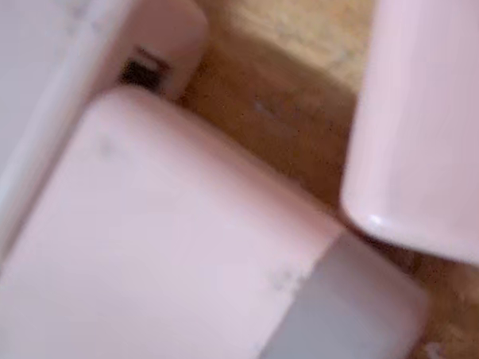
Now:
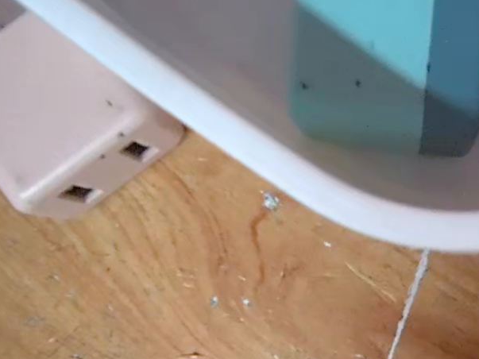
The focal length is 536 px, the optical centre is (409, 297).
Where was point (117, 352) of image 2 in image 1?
out of view
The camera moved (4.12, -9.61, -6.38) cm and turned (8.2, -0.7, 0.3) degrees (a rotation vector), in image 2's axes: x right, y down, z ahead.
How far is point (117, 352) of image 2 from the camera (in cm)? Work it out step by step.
Same point in image 1: out of view, so can't triangulate
Estimated depth ~ 15.0 cm
